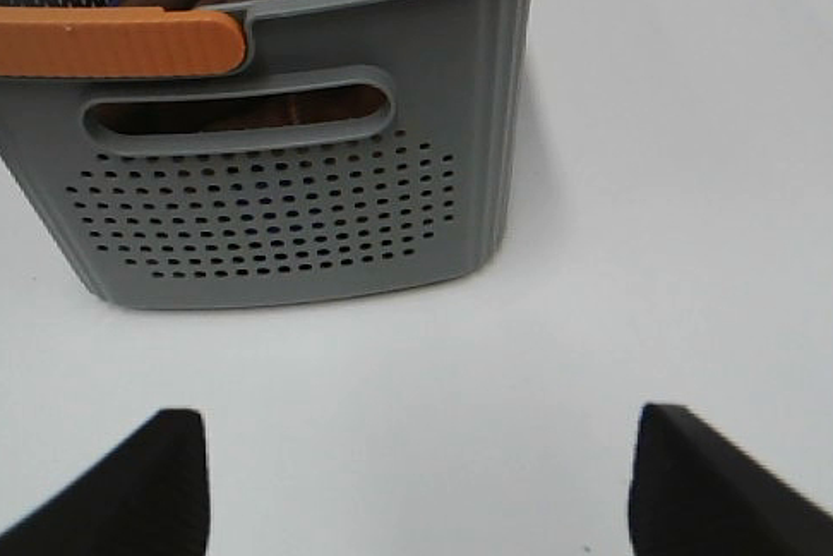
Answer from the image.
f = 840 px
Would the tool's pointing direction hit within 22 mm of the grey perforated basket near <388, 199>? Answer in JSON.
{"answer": false}
